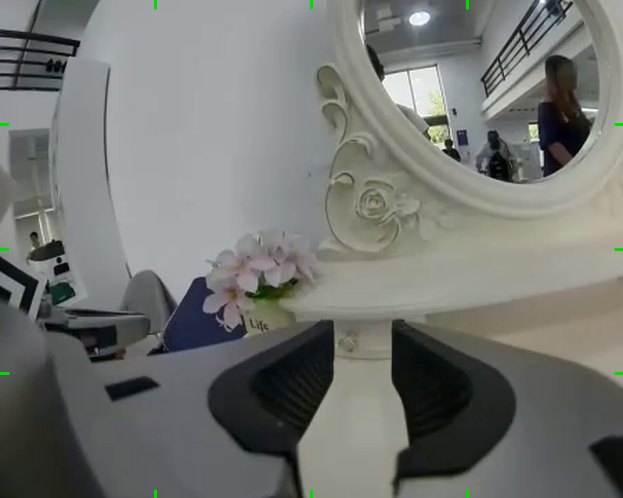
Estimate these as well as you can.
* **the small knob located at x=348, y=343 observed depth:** 24 cm
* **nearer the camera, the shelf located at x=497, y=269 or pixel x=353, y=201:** The shelf located at x=497, y=269
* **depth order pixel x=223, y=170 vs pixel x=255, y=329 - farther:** Pixel x=223, y=170
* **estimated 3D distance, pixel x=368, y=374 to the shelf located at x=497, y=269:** 21 cm
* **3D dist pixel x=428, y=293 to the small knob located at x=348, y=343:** 11 cm
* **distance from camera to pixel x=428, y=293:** 20 cm
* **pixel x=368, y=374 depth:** 24 cm
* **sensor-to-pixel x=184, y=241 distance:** 62 cm
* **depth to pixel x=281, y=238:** 28 cm
